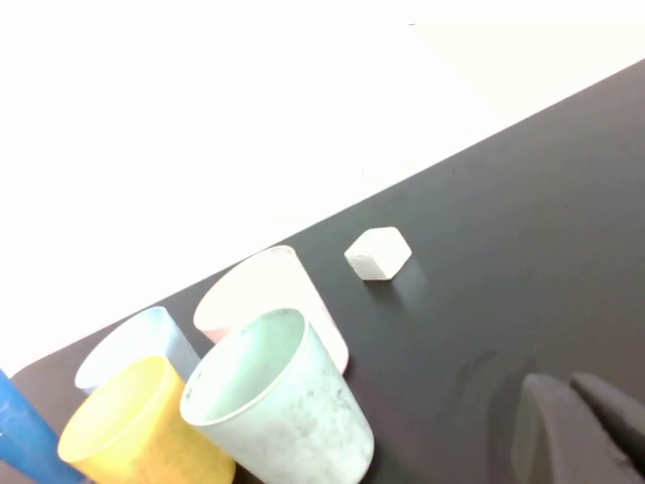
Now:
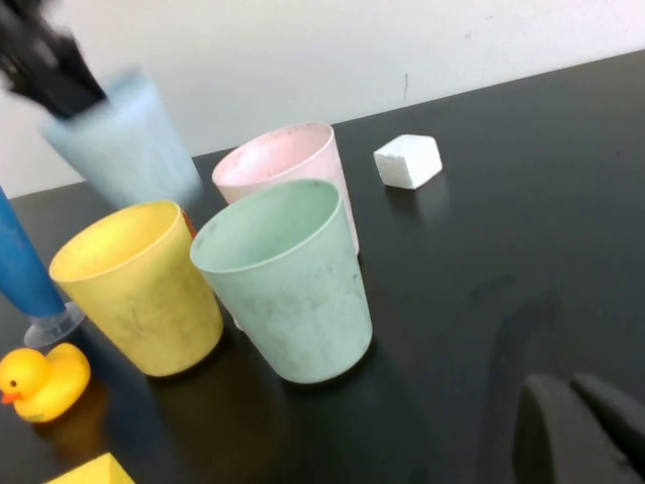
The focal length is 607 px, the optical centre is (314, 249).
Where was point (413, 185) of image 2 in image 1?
[387, 276]
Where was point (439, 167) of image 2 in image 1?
[409, 253]
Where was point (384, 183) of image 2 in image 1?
[361, 278]
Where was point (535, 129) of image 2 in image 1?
[486, 196]
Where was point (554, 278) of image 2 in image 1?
[531, 345]
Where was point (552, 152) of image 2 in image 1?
[506, 216]
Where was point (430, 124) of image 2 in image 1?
[393, 210]
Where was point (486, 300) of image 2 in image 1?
[473, 381]
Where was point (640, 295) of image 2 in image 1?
[612, 345]
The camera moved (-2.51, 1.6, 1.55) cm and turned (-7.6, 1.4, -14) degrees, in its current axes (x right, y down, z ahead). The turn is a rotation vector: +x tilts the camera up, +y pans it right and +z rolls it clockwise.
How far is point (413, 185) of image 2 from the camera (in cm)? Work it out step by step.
Match in image 1: (387, 276)
Lens distortion: small
Without the rotation = (387, 276) rotated by (7.6, -1.4, 14) degrees = (373, 211)
Disparity in x = 373 − 413 = -40 px
Pixels from centre = 373 − 314 = 59 px
Depth = (focal length × move right − pixels from centre × move ahead) / disparity = (607 × (-2.51) − 59 × 1.55) / (-40) = (-1523.57 − 91.45) / (-40) = -1615.02 / (-40) = 40.4 cm
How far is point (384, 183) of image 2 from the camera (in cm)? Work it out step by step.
Match in image 1: (361, 278)
Lens distortion: small
Without the rotation = (361, 278) rotated by (7.6, -1.4, 14) degrees = (348, 207)
Disparity in x = 348 − 384 = -36 px
Pixels from centre = 348 − 314 = 34 px
Depth = (focal length × move right − pixels from centre × move ahead) / disparity = (607 × (-2.51) − 34 × 1.55) / (-36) = (-1523.57 − 52.7) / (-36) = -1576.27 / (-36) = 43.8 cm
